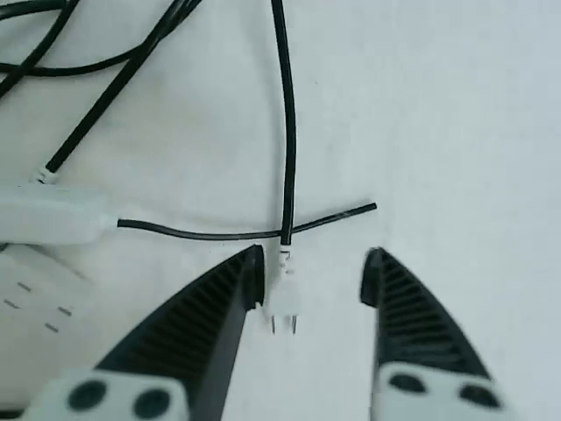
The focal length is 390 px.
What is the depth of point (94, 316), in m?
0.21
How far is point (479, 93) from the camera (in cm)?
20.4
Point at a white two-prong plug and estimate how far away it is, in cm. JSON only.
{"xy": [283, 304], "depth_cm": 21.7}
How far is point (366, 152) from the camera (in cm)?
20.6
